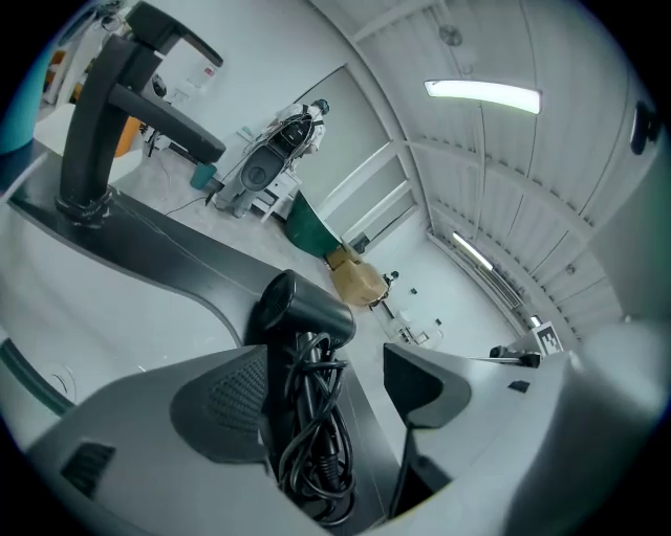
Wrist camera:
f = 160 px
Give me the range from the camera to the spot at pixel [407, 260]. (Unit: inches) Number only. 201.4
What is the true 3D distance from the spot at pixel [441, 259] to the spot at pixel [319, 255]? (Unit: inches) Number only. 156.7
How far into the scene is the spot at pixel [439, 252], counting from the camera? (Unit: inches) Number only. 179.6
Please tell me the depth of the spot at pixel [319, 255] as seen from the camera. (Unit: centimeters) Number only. 302.5
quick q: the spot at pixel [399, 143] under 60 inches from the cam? No
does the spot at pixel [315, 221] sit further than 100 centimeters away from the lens Yes
